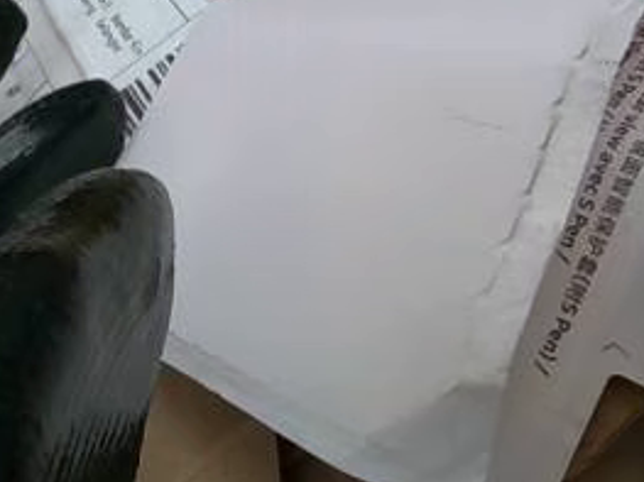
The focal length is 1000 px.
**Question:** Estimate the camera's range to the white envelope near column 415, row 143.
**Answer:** Roughly 11.8 cm

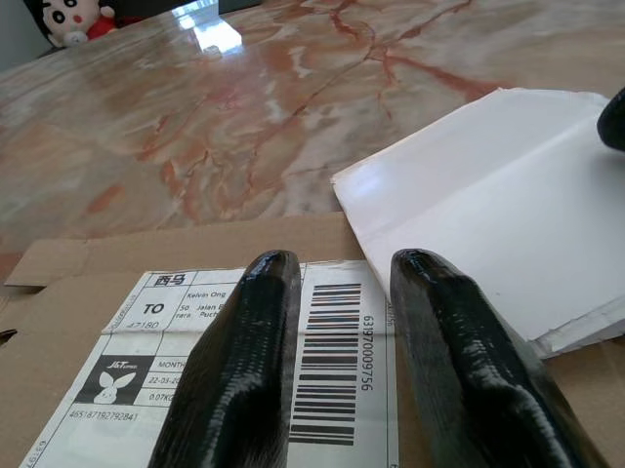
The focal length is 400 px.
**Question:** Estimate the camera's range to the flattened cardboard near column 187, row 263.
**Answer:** Roughly 16.8 cm

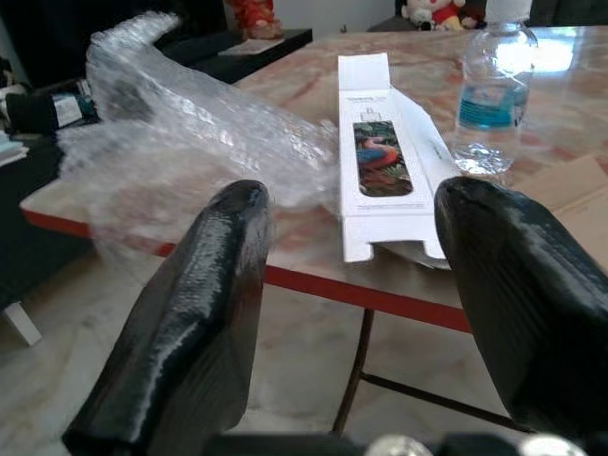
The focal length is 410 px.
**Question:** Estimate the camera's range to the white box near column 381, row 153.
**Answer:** Roughly 31.9 cm

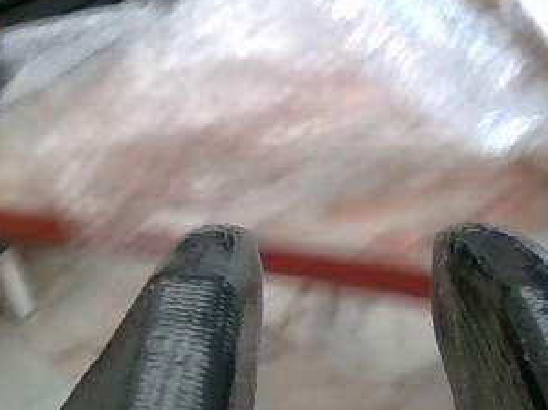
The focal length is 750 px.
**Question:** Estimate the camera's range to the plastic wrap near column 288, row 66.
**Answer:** Roughly 29.9 cm

